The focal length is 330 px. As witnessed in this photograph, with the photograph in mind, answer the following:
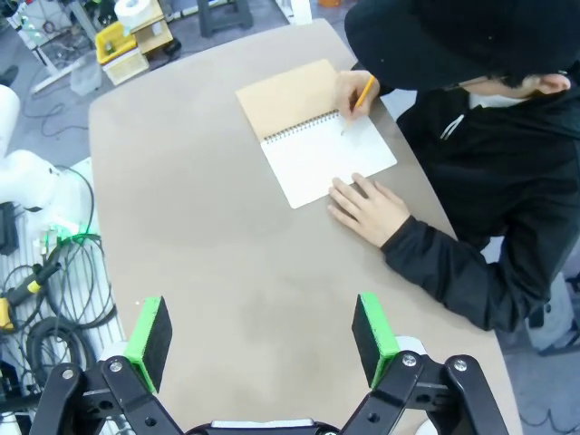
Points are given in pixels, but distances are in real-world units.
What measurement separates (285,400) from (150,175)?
18.03 inches

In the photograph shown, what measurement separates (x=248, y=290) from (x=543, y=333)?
1.097 meters

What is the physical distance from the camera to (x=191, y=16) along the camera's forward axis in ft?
6.364

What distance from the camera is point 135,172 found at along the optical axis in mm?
577

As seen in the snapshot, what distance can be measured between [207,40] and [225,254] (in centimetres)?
184.9

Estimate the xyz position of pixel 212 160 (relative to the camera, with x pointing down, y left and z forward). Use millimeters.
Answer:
(-117, 142, 578)

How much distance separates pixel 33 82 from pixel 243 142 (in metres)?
2.491

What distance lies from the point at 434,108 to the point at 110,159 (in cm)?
63.6

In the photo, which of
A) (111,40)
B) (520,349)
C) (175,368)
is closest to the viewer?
(175,368)

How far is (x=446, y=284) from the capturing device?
454 millimetres

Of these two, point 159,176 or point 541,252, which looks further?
point 159,176

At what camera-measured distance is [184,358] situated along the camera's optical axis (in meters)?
0.481

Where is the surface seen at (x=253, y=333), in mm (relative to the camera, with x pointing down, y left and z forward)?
(169, 59, 491)

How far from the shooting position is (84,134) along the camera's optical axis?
163.6cm

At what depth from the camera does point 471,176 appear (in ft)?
1.554

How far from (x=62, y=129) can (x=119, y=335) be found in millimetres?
1709

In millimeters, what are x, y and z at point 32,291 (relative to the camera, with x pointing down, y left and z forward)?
(155, 609, 592)

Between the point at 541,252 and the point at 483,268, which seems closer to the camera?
the point at 541,252

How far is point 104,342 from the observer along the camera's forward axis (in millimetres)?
621

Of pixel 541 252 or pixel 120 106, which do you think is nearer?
pixel 541 252

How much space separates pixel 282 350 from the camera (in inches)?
19.00

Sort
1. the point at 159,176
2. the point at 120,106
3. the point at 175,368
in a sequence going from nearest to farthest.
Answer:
the point at 175,368 < the point at 159,176 < the point at 120,106

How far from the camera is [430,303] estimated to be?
19.48 inches
